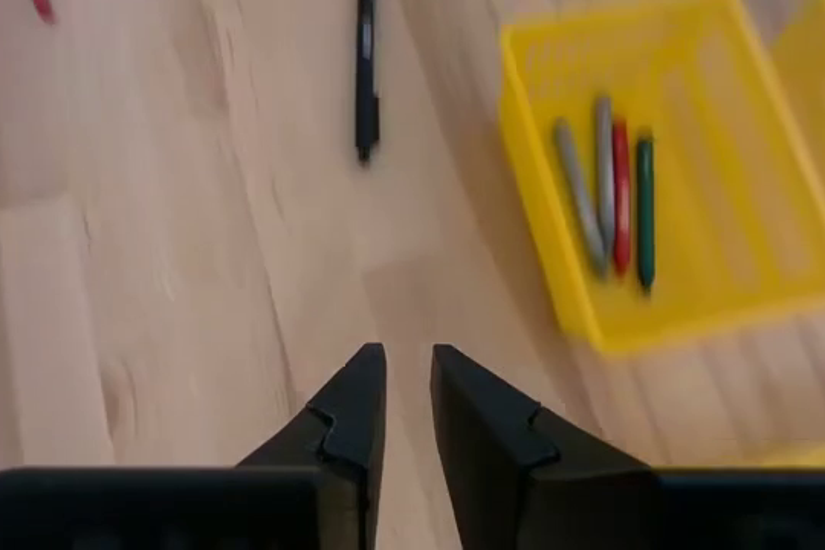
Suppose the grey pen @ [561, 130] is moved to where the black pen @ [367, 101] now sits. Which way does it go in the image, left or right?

left

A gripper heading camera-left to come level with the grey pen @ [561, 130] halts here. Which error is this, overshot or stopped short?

overshot

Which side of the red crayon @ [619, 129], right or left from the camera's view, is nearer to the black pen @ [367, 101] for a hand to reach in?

left

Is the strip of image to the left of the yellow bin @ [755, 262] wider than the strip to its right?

yes

